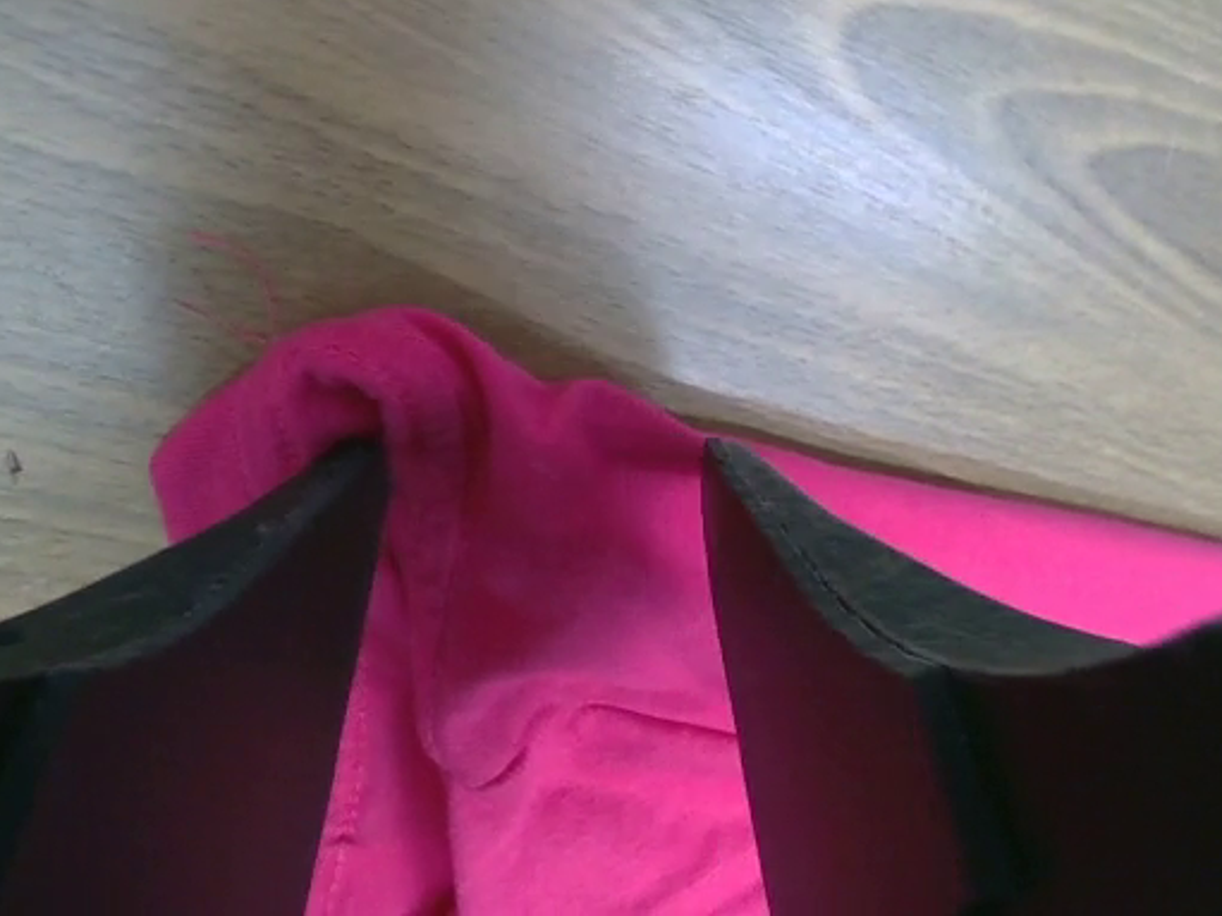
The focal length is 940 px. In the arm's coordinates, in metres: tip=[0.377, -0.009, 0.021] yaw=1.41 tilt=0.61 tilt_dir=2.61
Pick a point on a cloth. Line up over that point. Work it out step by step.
Cloth: pixel (539, 759)
Going straight down, the gripper lands at: (536, 451)
Error right in the image ≈ 0.000 m
Error up in the image ≈ -0.064 m
Image right, in the arm's axes = (cos(yaw), sin(yaw)) = (cos(1.41), sin(1.41)) = (0.160, 0.987)
Image up, in the arm's axes = (-sin(yaw), cos(yaw)) = (-0.987, 0.160)
Move = error right · image right + error up · image up = 0.000 · (0.160, 0.987) + (-0.064) · (-0.987, 0.160) = (0.063, -0.010) m
Target = tip + move = (0.377, -0.009) + (0.063, -0.010) = (0.440, -0.019) m
Length of the move = √(0.063² + (-0.010)²) = 0.064 m
Lined up to begin with (within 0.02 m)? 0.064 ≥ 0.02, so no
